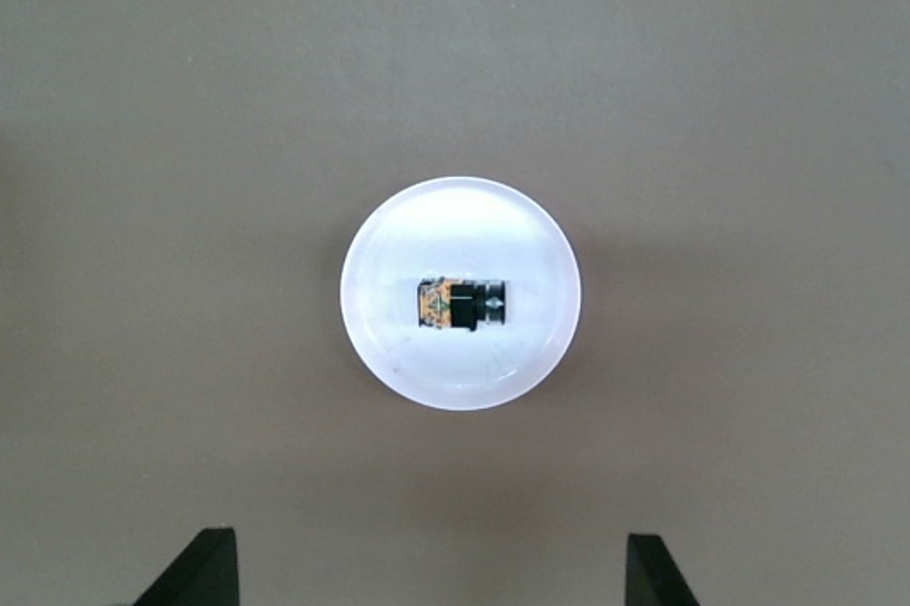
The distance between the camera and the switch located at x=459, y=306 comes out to 50.1 cm.
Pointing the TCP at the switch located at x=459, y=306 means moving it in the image up.
